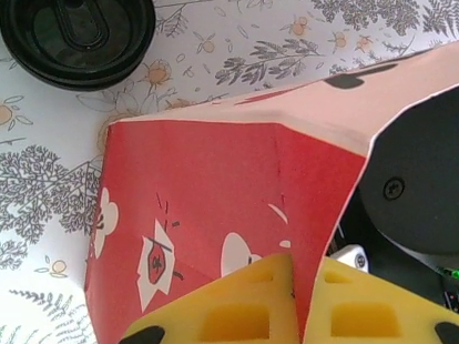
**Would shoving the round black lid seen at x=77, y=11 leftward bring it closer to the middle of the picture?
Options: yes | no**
no

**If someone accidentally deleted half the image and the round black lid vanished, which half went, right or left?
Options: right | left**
left

